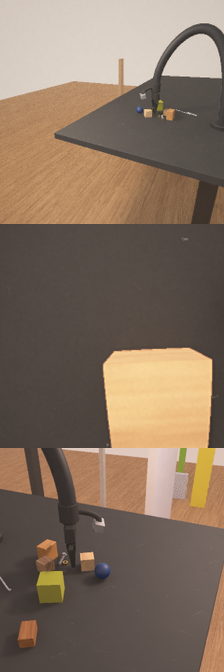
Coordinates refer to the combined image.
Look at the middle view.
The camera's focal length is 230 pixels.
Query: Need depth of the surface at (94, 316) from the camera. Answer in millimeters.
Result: Seen from the camera, the surface at (94, 316) lies at a depth of 105 millimeters.
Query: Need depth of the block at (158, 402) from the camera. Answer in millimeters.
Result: Seen from the camera, the block at (158, 402) lies at a depth of 69 millimeters.
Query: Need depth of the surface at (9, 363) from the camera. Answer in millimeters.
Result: Seen from the camera, the surface at (9, 363) lies at a depth of 111 millimeters.
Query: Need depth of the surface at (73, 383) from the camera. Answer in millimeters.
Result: Seen from the camera, the surface at (73, 383) lies at a depth of 108 millimeters.
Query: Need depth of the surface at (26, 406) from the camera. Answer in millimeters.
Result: Seen from the camera, the surface at (26, 406) lies at a depth of 112 millimeters.
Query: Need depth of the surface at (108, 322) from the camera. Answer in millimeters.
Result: Seen from the camera, the surface at (108, 322) lies at a depth of 104 millimeters.
